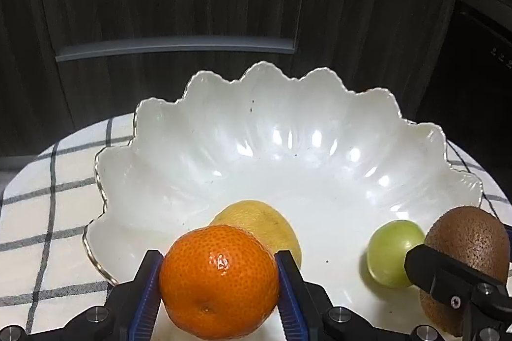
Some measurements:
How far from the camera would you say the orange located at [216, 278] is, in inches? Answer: 3.8
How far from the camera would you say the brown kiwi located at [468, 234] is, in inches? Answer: 3.9
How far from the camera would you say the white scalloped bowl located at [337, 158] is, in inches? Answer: 10.9
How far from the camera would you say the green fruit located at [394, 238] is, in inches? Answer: 6.7
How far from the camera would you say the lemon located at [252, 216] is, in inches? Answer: 6.7
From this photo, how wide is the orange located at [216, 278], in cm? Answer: 4.2
